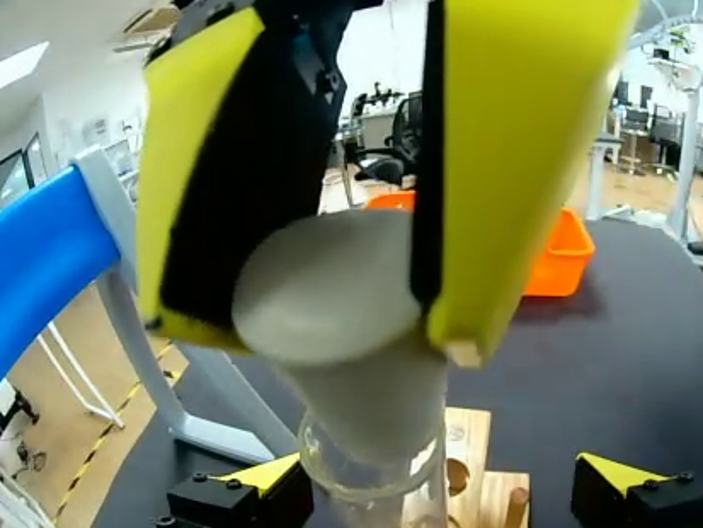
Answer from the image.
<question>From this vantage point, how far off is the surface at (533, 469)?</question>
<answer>About 21 cm from the camera.</answer>
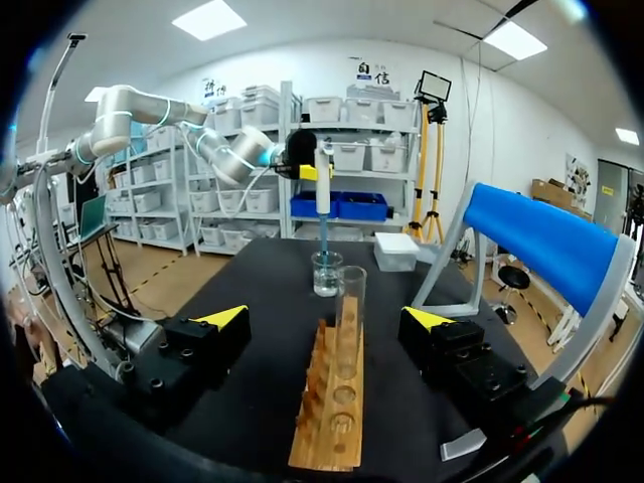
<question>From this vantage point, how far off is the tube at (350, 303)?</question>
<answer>About 15 cm from the camera.</answer>
